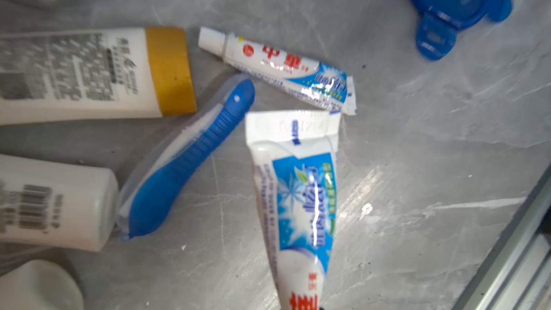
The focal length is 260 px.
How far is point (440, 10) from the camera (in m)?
0.198
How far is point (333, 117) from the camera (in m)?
0.073
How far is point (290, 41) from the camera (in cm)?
17.2
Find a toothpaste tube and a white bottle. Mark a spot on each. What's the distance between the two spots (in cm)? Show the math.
Toothpaste tube: pixel (304, 77), depth ~ 16.1 cm
White bottle: pixel (10, 198), depth ~ 11.0 cm
Difference in the image plane ~ 14.3 cm
Depth difference = 16.1 - 11.0 = 5.1 cm
Straight-line distance = sqrt(difference in the image plane**2 + depth difference**2) = sqrt(14.3**2 + 5.1**2) = 15.2 cm
